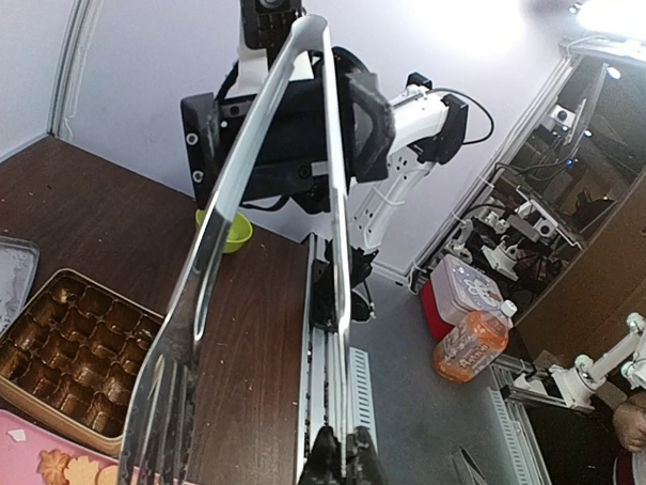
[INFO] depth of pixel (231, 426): 41 cm
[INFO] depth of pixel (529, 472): 54 cm
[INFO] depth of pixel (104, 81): 69 cm
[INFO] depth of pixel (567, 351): 221 cm
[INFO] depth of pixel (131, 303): 41 cm
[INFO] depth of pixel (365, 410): 52 cm
